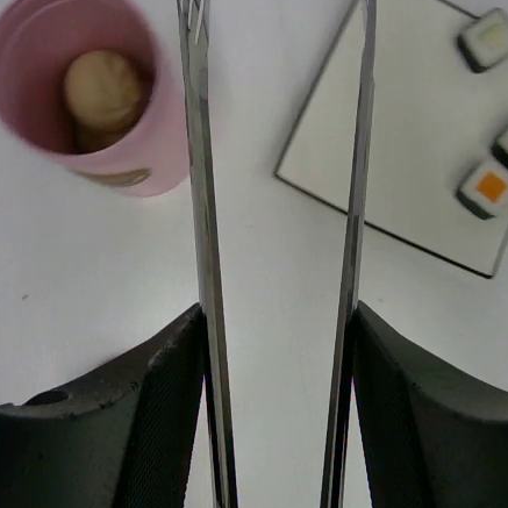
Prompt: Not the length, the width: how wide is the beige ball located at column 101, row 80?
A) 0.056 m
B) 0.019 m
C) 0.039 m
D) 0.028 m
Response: A)

